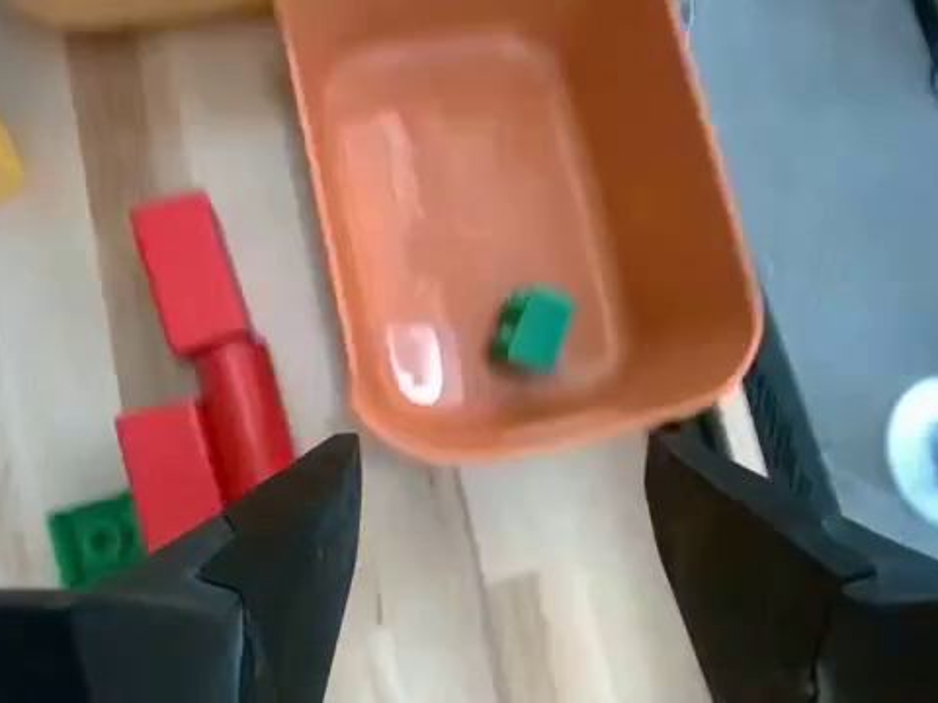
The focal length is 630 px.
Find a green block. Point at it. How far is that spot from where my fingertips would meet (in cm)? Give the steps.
Where the fingertips would meet: at (503, 462), depth: about 10.9 cm
Green block: at (532, 327), depth: about 25.5 cm
Forward = object depth - fingertip depth = 25.5 - 10.9 = 14.6 cm
Right of the fingertips: about 2.6 cm
Down from the fingertips: about -3.0 cm
Distance = sqrt(forward^2 + right^2 + down^2) = sqrt(14.6^2 + 2.6^2 + (-3.0)^2) = 15.1 cm
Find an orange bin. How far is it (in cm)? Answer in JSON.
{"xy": [694, 254], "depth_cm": 24.2}
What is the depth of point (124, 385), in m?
0.26
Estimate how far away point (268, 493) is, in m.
0.08
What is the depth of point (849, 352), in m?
1.30
